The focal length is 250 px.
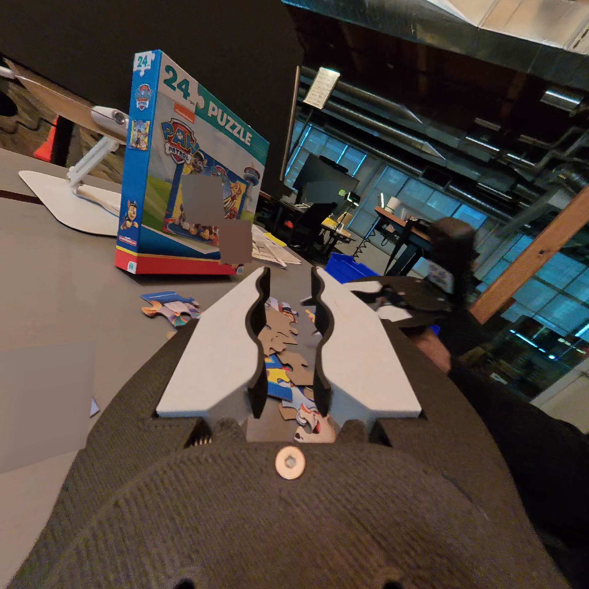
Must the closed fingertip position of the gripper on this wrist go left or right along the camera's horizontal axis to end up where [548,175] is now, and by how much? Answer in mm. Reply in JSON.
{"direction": "right", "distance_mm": 3400}

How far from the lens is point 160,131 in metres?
0.244

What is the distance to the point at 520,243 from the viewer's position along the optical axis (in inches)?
189.04

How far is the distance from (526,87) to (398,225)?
2863 millimetres

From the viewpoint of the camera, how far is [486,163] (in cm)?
421.5

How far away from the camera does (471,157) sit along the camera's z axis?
4361mm

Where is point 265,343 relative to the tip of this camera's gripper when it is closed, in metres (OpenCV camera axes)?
(-0.035, 0.074, 0.149)

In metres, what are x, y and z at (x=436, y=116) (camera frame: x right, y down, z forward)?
(2.315, -2.908, 4.042)

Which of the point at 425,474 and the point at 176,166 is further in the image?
the point at 176,166

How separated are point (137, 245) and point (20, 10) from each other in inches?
7.42

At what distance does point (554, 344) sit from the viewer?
418.5 cm

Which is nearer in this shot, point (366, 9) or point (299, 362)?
point (299, 362)

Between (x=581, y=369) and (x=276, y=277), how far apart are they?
408.6 centimetres

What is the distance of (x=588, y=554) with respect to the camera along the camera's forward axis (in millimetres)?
243

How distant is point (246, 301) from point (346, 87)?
584.5 centimetres

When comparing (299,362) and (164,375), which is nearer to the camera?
(164,375)

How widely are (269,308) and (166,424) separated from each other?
340 millimetres

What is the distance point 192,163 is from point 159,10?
0.528 ft

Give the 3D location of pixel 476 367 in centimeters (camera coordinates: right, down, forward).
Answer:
(280.1, 112.8, 379.5)

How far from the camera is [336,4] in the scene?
8.164ft

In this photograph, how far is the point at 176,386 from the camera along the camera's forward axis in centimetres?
6.9

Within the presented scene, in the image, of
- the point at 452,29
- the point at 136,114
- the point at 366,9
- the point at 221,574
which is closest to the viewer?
the point at 221,574

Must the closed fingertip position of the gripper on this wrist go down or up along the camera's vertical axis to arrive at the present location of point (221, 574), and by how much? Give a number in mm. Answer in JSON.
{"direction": "down", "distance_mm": 57}

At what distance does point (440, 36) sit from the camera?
2.168 metres

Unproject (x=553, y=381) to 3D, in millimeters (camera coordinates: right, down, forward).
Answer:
(3907, 1318, 3731)

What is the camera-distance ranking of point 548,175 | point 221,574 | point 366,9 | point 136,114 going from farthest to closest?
point 548,175, point 366,9, point 136,114, point 221,574

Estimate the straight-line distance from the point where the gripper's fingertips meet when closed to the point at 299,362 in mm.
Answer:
191
